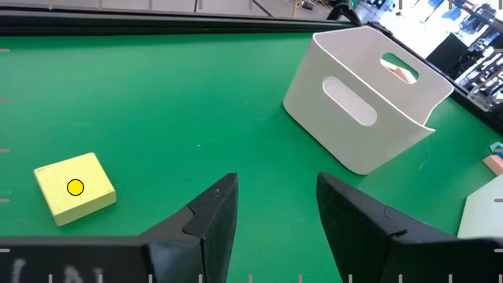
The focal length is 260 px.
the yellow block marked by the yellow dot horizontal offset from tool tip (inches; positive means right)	-4
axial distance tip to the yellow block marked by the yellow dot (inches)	1
